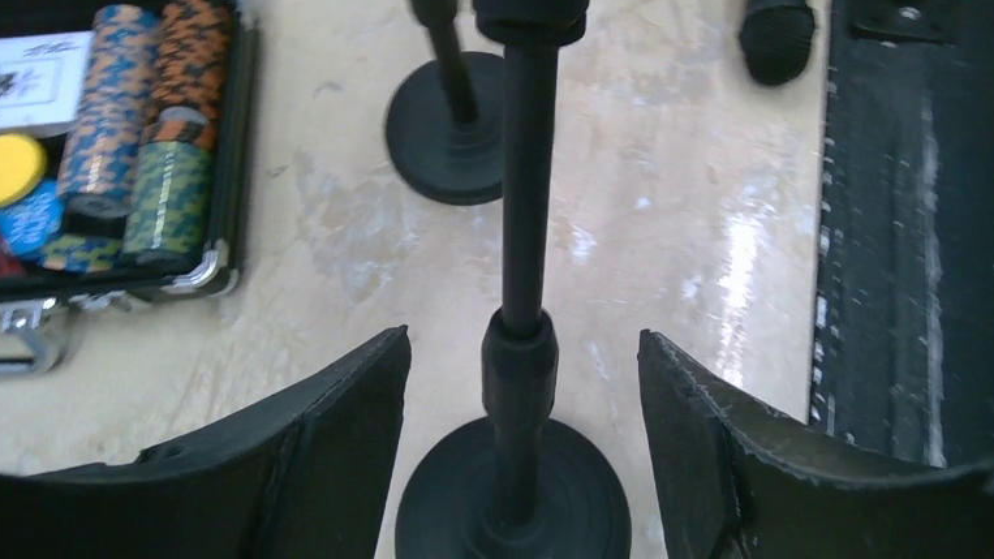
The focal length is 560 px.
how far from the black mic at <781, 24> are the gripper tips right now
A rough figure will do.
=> 30 cm
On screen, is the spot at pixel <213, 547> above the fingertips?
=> no
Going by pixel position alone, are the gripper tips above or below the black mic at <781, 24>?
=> below
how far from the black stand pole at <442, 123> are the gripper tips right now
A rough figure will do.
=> 24 cm
